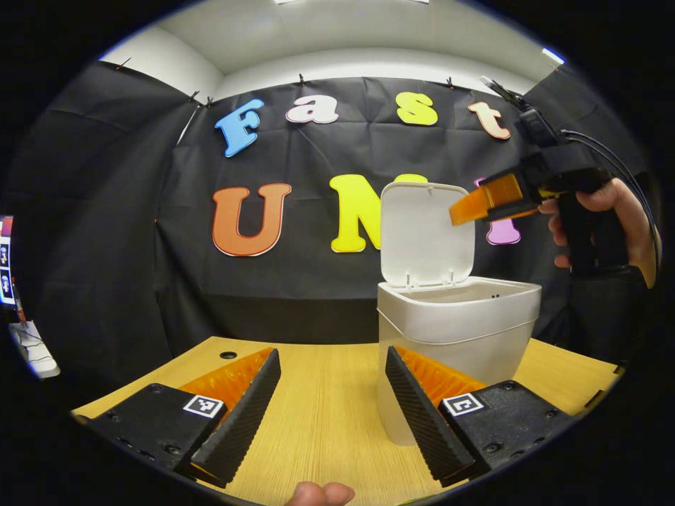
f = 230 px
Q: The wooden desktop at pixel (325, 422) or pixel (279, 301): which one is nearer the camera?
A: The wooden desktop at pixel (325, 422)
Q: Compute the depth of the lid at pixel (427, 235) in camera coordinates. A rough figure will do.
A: 35 centimeters
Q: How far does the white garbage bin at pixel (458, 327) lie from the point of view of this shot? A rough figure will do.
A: 17 centimeters
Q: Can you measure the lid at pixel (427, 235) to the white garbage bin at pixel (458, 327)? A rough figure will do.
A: 22 centimeters
